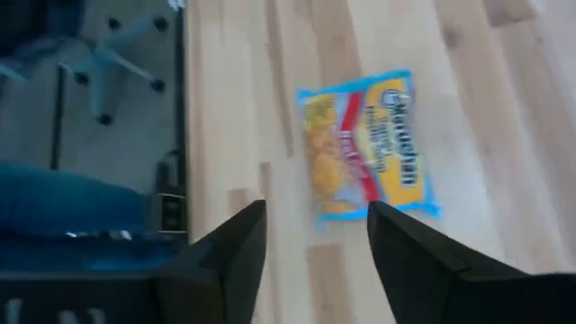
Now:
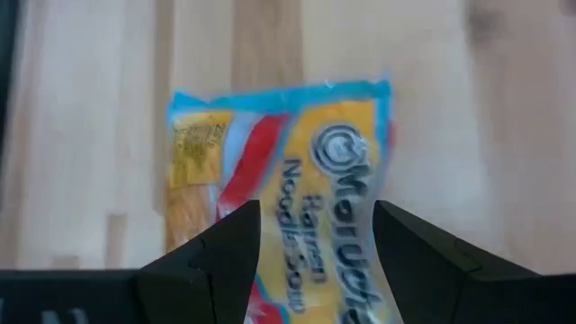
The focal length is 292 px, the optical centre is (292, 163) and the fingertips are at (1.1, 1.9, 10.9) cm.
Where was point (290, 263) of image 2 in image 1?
[377, 149]
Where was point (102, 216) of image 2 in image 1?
[256, 166]
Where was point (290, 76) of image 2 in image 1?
[355, 73]
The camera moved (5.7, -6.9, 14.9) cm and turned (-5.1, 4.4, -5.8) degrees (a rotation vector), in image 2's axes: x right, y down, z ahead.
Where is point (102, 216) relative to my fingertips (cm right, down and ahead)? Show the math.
Match in image 1: (256, 166)
Lens distortion: small
With the camera's turn undone = (256, 166) rotated by (5.1, -4.4, 5.8) degrees = (234, 135)
Parallax in x = 234 − 102 = 132 px
Pixels from centre = 234 − 292 = -58 px
Depth = (focal length × move right − pixels from centre × move ahead) ÷ parallax = (292 × 5.7 − (-58) × 14.9) ÷ 132 = (1664.4 − (-864.2)) ÷ 132 = 2528.6 ÷ 132 = 19.2 cm
Right of the camera ≈ -12.7 cm
Down from the camera ≈ 3.5 cm
Offset = (right, down, depth) − fingertips = (-12.7, 3.5, 19.2) − (1.1, 1.9, 10.9) = (-13.8, 1.6, 8.3) cm
Between the fingers? no
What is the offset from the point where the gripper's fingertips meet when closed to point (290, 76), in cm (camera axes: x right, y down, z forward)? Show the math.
Match in image 1: (355, 73)
Lens distortion: small
With the camera's turn undone = (355, 73) rotated by (5.1, -4.4, 5.8) degrees = (344, 51)
Parallax in x = 344 − 290 = 54 px
Pixels from centre = 344 − 292 = 52 px
Depth = (focal length × move right − pixels from centre × move ahead) ÷ parallax = (292 × 5.7 − 52 × 14.9) ÷ 54 = (1664.4 − 774.8) ÷ 54 = 889.6 ÷ 54 = 16.5 cm
Right of the camera = (x − centre x) × depth ÷ focal length = (290 − 292) × 16.5 ÷ 292 = -0.1 cm
Down from the camera = (y − centre y) × depth ÷ focal length = (76 − 163) × 16.5 ÷ 292 = -4.9 cm
Offset = (right, down, depth) − fingertips = (-0.1, -4.9, 16.5) − (1.1, 1.9, 10.9) = (-1.2, -6.8, 5.6) cm
Between the fingers? no
